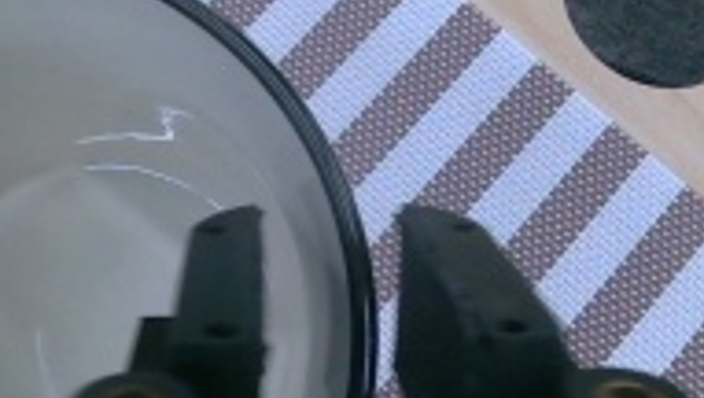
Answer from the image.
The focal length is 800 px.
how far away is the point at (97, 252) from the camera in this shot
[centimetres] I'd say 17 centimetres.
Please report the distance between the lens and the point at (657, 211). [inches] Looks like 8 inches.
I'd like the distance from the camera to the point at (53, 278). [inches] Around 6 inches.
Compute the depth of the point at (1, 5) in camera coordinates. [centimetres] It's 8 centimetres away.
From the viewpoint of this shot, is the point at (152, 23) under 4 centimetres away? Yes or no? No
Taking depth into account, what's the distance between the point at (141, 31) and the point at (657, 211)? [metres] It's about 0.15 metres.
